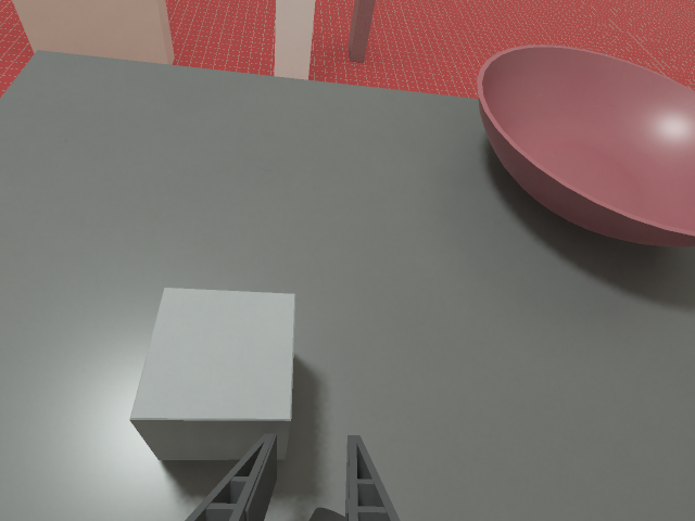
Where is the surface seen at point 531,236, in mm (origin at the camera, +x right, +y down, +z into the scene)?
(98, -13, 230)

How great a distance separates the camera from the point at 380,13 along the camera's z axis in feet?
8.416

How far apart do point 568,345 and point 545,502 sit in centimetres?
6.8

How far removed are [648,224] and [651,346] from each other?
0.189 feet

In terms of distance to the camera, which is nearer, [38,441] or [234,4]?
[38,441]

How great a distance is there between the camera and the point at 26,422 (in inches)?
5.44

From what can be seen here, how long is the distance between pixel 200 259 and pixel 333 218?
67mm

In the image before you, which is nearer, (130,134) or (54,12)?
(130,134)

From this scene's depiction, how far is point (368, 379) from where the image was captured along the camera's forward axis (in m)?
0.165

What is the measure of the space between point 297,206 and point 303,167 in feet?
0.100

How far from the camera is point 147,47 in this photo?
5.743 feet

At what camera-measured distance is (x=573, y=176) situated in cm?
26.3

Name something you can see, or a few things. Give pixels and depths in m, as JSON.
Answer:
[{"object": "cube", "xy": [216, 375], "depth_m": 0.117}, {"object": "bowl", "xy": [595, 140], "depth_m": 0.292}]

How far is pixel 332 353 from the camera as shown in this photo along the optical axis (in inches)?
6.69

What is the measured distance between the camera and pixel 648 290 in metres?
0.218

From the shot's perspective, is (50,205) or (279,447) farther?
(50,205)

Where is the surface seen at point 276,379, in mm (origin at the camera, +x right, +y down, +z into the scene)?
(-20, 33, 119)

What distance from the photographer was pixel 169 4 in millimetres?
2224
